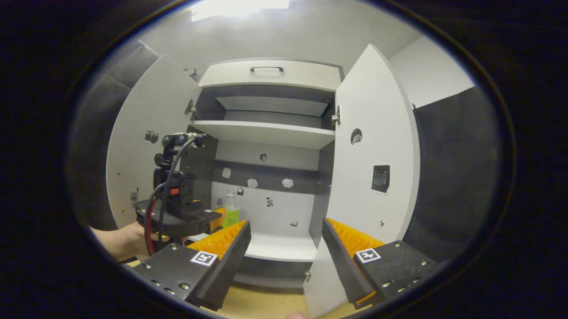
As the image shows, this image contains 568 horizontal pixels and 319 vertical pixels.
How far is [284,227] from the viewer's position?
640 millimetres

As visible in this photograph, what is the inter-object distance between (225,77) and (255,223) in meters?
0.737

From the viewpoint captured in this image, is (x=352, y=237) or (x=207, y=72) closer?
(x=352, y=237)

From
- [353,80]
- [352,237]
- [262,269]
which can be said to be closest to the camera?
[352,237]

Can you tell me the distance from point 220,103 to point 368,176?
2.181 feet

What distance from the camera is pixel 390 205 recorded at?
134 mm

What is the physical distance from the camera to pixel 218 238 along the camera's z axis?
97mm

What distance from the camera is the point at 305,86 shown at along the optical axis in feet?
1.283

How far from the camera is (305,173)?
662mm

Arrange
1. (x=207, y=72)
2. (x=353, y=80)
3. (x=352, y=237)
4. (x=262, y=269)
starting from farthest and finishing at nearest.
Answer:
(x=262, y=269)
(x=207, y=72)
(x=353, y=80)
(x=352, y=237)

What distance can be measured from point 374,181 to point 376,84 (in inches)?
7.35

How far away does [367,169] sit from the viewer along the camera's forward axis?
0.680ft

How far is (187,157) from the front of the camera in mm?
415

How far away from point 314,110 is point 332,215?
498 mm

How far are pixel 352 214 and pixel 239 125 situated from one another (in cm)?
39.3

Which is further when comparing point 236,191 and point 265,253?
point 236,191

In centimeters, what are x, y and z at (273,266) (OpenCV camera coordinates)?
(-5.6, 57.0, 50.8)

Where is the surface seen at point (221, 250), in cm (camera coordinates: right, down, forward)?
(-4.7, 7.4, 7.9)

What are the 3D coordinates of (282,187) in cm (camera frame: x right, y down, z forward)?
(-1.2, 13.2, 65.8)

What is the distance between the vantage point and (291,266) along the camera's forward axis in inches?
19.58

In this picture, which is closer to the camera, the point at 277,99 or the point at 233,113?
the point at 277,99

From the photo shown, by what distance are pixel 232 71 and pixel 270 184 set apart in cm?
57.4

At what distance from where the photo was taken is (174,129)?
30.8 cm
